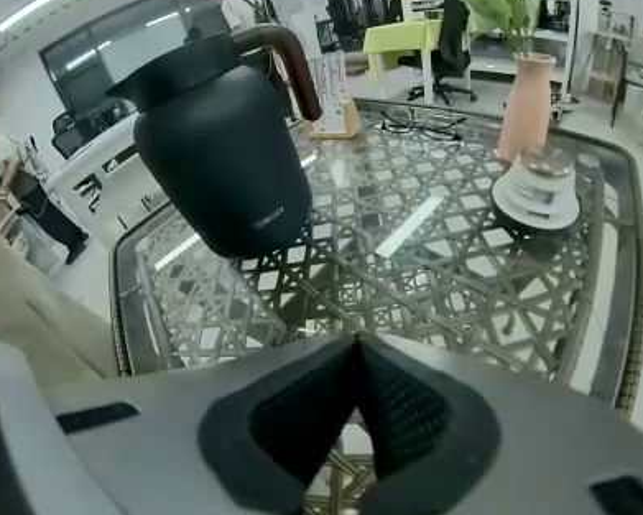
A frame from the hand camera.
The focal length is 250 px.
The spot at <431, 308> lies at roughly 19.2 centimetres from the camera.
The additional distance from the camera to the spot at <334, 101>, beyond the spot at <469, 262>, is 16.5 centimetres.
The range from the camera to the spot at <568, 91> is 137.7 centimetres.
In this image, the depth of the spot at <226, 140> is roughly 16.3 centimetres.
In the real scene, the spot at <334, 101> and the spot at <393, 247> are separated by 28.9 centimetres, point to point.
